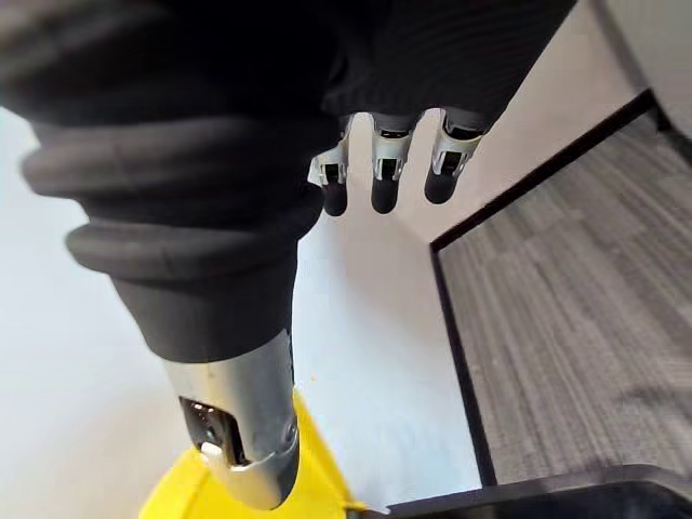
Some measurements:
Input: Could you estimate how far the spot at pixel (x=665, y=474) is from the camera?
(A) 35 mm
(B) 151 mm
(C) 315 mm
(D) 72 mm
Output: B
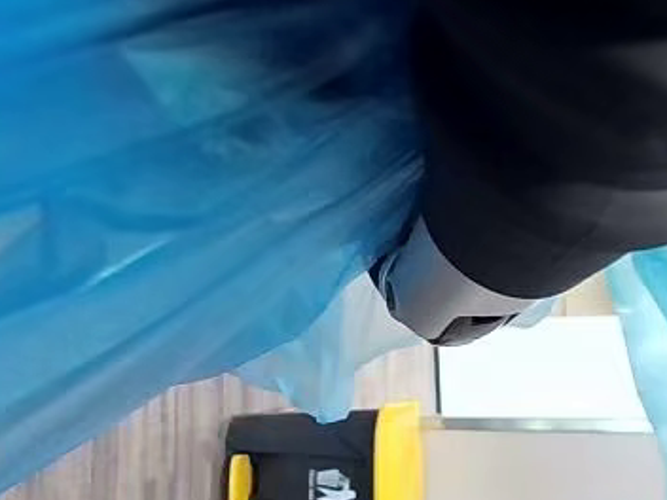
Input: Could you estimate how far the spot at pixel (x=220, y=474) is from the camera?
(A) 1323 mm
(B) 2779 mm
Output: A
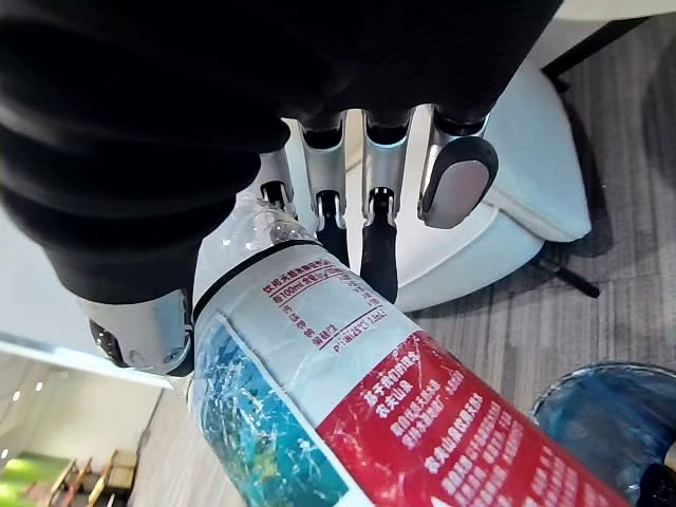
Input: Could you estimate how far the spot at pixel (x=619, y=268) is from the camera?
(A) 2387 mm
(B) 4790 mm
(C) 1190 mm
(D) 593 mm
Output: D
